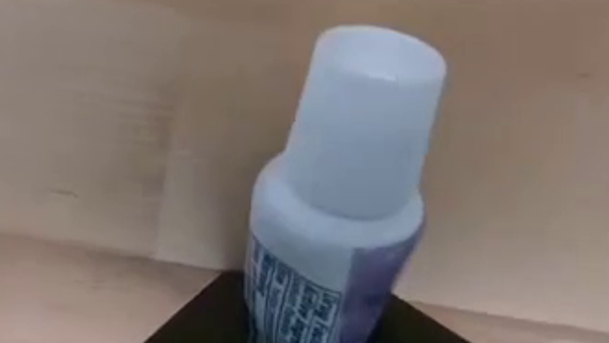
[request] How far from the camera would you say the surface at (17, 176) is (inches)?
[reply] 3.3
[request] Roughly how far is the surface at (362, 260) from the surface at (17, 176) in the actual scene (inches)?
[reply] 2.0
[request] Depth reading at the surface at (189, 4) (inches)?
[reply] 2.8
